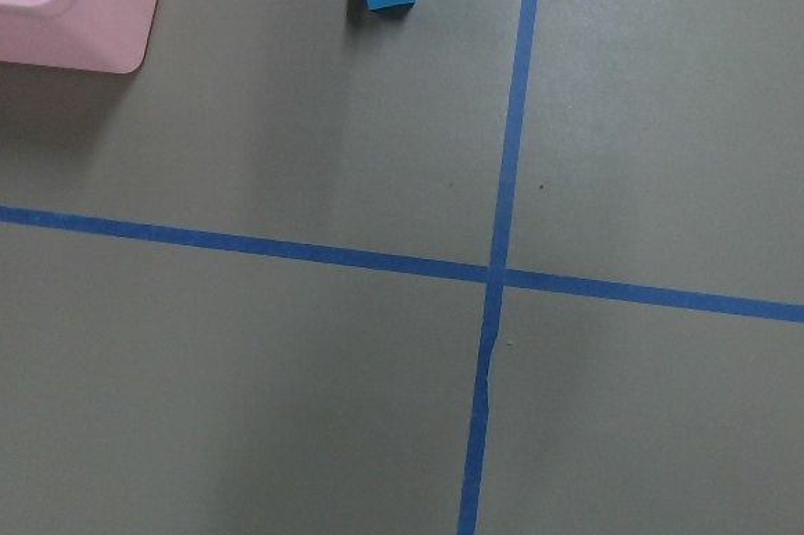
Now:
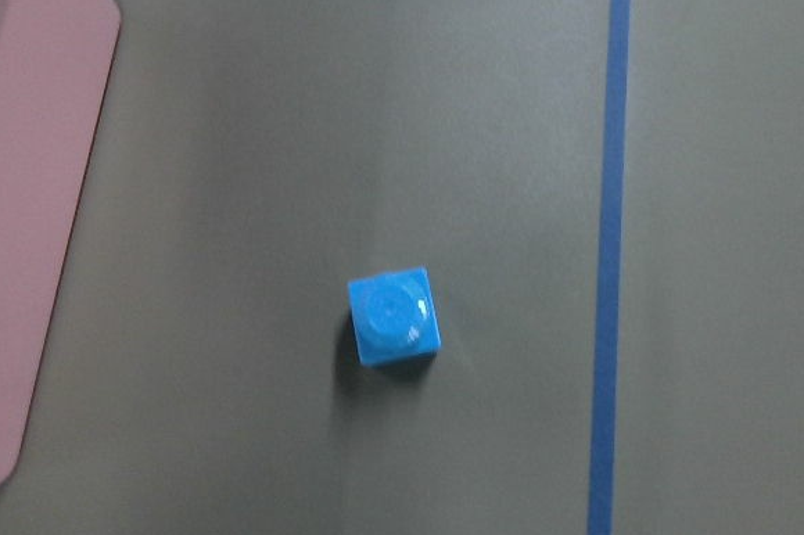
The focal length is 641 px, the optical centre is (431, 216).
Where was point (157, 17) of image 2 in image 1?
out of view
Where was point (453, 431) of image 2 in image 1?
[423, 49]
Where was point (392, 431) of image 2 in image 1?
[383, 48]
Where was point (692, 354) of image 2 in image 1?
[588, 6]
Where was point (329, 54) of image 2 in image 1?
out of view
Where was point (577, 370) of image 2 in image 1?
[508, 15]
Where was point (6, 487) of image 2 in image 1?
[134, 75]
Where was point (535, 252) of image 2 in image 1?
out of view
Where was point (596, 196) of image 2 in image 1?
out of view
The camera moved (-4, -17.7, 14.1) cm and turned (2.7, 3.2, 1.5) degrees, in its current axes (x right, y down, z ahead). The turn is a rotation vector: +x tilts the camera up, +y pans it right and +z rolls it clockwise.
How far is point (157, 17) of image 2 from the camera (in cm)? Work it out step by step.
Match in image 1: out of view, so can't triangulate
Estimated depth ≈ 31.9 cm
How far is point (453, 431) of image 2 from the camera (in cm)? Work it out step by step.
Match in image 1: (423, 49)
Lens distortion: small
With the camera's turn undone = (423, 49) rotated by (-2.7, -3.2, -1.5) degrees = (383, 81)
Disparity in y = 81 - 431 = -350 px
Pixels from centre = 81 - 216 = -135 px
Depth = (focal length * move down - pixels from centre * move ahead) / disparity = (641 * (-17.7) - (-135) * 14.1) / (-350) = (-11345.7 - (-1903.5)) / (-350) = -9442.2 / (-350) = 27.0 cm
